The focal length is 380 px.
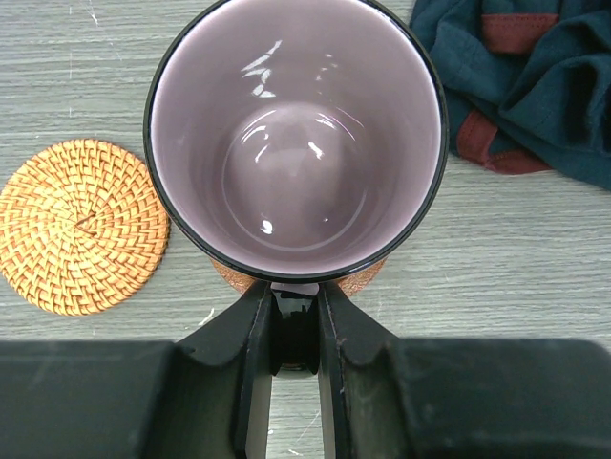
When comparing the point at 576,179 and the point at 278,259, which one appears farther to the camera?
the point at 576,179

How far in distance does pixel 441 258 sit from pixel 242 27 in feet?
0.526

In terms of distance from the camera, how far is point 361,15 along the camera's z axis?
11.1 centimetres

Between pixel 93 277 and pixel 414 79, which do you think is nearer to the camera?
pixel 414 79

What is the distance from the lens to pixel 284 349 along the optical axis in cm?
12.0

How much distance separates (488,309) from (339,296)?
0.143 m

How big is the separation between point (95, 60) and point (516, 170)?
10.03 inches

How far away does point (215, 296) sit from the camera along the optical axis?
212mm

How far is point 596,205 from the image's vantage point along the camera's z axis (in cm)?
21.9

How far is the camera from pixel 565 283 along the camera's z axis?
0.215 metres

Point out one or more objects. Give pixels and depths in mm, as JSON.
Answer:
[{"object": "mauve-purple cup", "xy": [296, 134], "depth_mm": 150}, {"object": "dark blue cloth", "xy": [525, 76], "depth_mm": 168}]

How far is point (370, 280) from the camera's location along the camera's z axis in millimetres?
207

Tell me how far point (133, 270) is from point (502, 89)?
212mm

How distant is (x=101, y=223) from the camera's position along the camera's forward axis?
0.682 ft

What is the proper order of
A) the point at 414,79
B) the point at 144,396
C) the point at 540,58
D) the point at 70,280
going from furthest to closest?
the point at 70,280 > the point at 540,58 > the point at 414,79 > the point at 144,396

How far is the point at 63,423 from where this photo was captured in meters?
0.030

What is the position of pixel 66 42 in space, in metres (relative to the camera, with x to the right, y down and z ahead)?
(-0.139, -0.113, 0.220)

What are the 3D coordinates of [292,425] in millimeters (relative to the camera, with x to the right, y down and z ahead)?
(-4, 106, 207)
